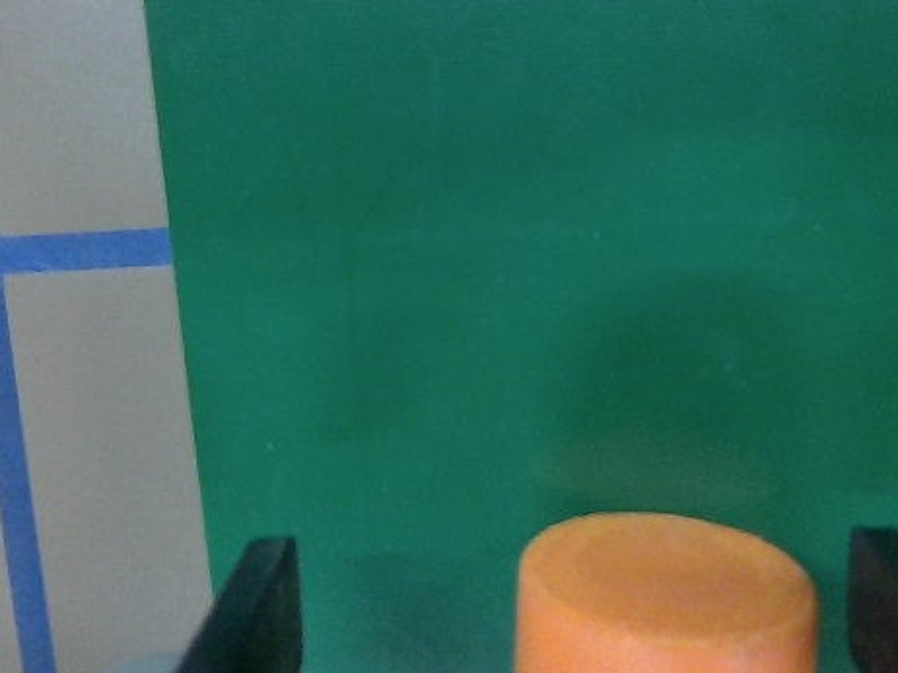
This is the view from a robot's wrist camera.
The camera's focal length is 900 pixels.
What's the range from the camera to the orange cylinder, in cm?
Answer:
13.4 centimeters
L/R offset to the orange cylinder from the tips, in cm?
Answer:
Right 0.9 centimeters
